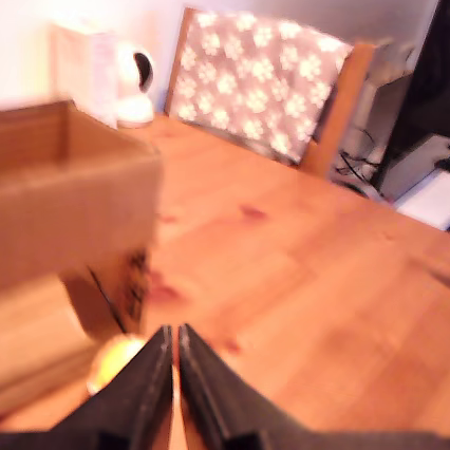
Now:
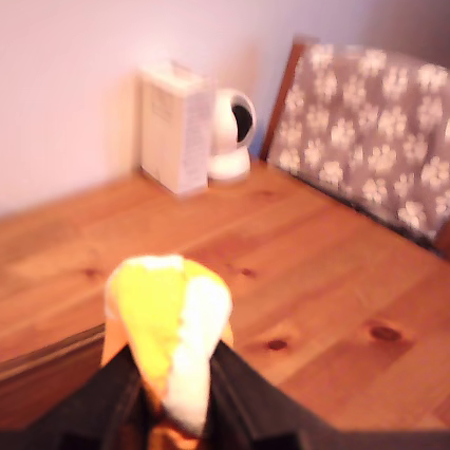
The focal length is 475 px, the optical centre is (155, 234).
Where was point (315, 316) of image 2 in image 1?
[199, 203]
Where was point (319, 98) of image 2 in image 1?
[207, 56]
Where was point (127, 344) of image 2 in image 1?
on the gripper
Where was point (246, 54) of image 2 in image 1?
[147, 21]
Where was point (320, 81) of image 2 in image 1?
[207, 42]
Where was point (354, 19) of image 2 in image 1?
[239, 6]
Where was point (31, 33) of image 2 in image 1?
out of view
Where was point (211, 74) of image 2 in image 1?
[117, 35]
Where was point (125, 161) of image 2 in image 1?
[42, 105]
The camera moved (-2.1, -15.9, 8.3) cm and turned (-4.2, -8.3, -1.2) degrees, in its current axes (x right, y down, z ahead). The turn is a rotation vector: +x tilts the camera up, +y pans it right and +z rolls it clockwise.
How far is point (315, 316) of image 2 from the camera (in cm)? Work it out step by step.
In image 1: (199, 203)
Lens distortion: small
Without the rotation = (199, 203) rotated by (4.2, 8.3, 1.2) degrees = (272, 168)
Disparity in y = 168 - 316 = -148 px
Pixels from centre = 168 - 234 = -66 px
Depth = (focal length × move down - pixels from centre × move ahead) / disparity = (475 × (-15.9) - (-66) × 8.3) / (-148) = (-7552.5 - (-547.8)) / (-148) = -7004.7 / (-148) = 47.3 cm
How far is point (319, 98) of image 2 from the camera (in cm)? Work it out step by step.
In image 1: (207, 56)
Lens distortion: small
Without the rotation = (207, 56) rotated by (4.2, 8.3, 1.2) degrees = (285, 11)
Disparity in y = 11 - 98 = -87 px
Pixels from centre = 11 - 234 = -223 px
Depth = (focal length × move down - pixels from centre × move ahead) / disparity = (475 × (-15.9) - (-223) × 8.3) / (-87) = (-7552.5 - (-1850.9)) / (-87) = -5701.6 / (-87) = 65.5 cm
